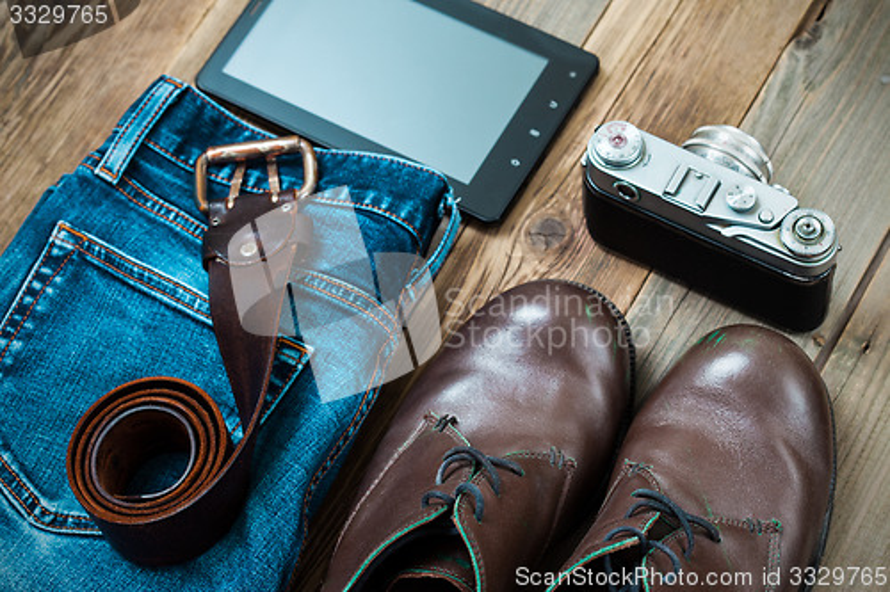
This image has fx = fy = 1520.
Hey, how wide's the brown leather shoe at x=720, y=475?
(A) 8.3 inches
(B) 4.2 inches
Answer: (B)
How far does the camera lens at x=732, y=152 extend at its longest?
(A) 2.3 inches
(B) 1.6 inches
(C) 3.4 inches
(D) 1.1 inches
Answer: (B)
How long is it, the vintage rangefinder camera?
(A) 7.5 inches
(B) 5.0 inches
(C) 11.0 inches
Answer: (B)
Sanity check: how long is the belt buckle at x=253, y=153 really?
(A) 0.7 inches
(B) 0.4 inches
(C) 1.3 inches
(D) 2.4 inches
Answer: (D)
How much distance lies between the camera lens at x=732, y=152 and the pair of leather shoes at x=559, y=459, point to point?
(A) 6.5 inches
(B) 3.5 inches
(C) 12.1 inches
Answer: (A)
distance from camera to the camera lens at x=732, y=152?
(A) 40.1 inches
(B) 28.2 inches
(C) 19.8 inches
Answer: (B)
